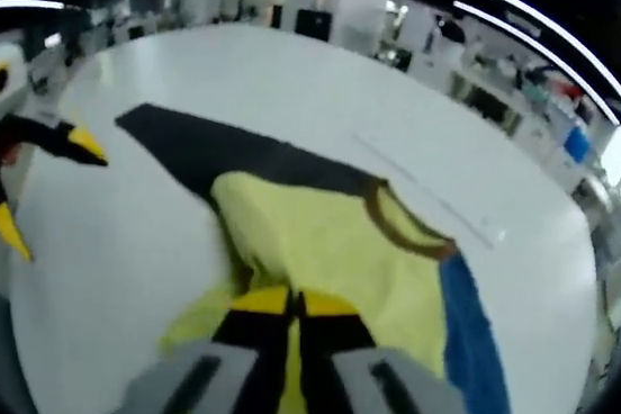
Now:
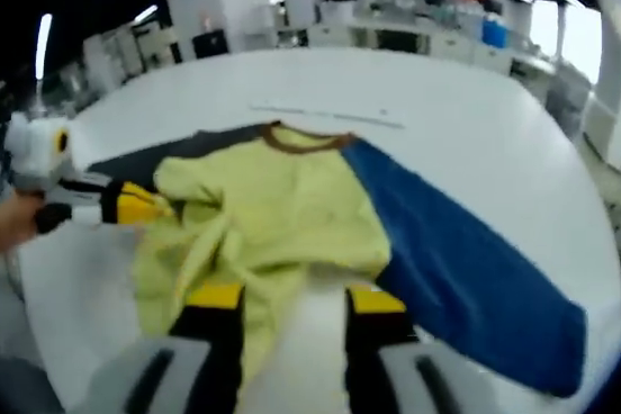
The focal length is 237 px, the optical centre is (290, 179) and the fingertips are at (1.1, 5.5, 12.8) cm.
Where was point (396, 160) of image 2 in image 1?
[479, 298]
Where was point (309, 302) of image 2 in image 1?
out of view
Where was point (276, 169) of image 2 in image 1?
[369, 255]
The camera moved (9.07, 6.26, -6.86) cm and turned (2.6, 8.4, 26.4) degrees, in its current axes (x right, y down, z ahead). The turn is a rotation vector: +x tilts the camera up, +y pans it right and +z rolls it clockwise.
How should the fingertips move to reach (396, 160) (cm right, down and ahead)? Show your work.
In image 1: (479, 298)
Lens distortion: too large to triangulate
Depth ≈ 27.5 cm
Right of the camera ≈ 13.3 cm
Down from the camera ≈ -2.4 cm
From the fingertips = (right, down, depth) − fingertips = (13.3, -2.4, 27.5) − (1.1, 5.5, 12.8) = (12.2, -7.9, 14.7) cm
Is that point where the fingertips would close? no
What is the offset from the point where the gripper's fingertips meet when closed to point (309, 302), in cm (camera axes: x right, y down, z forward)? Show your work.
In image 1: out of view, so can't triangulate
Depth ≈ 16.2 cm
Right of the camera ≈ 1.5 cm
Down from the camera ≈ 9.3 cm
From the fingertips = (right, down, depth) − fingertips = (1.5, 9.3, 16.2) − (1.1, 5.5, 12.8) = (0.4, 3.8, 3.4) cm
Is that point where the fingertips would close? no
